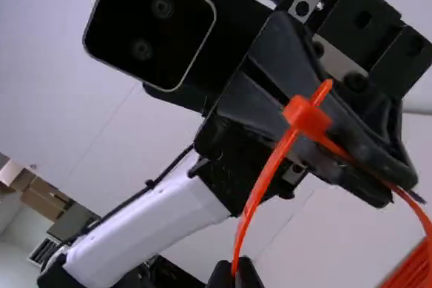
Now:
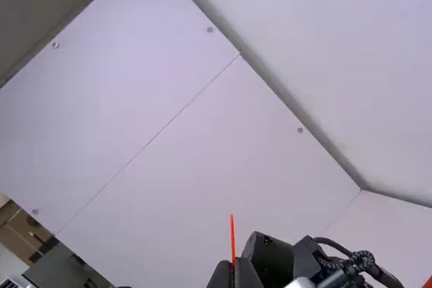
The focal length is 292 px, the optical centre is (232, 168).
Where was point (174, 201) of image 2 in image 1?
[175, 140]
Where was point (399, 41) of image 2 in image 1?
out of view
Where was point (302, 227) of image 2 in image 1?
hidden
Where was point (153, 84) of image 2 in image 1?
hidden
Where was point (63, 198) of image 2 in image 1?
[59, 150]
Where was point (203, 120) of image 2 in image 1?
hidden
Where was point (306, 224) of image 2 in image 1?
hidden
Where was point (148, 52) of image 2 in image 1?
out of view
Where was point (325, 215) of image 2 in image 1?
hidden
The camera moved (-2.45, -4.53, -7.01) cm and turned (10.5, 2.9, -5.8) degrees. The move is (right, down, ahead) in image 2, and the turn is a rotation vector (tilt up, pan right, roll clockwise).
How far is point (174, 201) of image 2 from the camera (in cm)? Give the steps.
In image 1: (175, 140)
Lens distortion: small
Without the rotation = (175, 140) rotated by (-10.5, -2.9, 5.8) degrees = (160, 187)
Disparity in x = 160 - 174 = -14 px
Pixels from centre = 160 - 232 = -72 px
Depth = (focal length * move right - pixels from centre * move ahead) / disparity = (292 * (-2.45) - (-72) * (-7.01)) / (-14) = (-715.4 - 504.72) / (-14) = -1220.12 / (-14) = 87.2 cm
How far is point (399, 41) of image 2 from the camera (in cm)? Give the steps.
In image 1: out of view, so can't triangulate
Depth ~ 45.2 cm
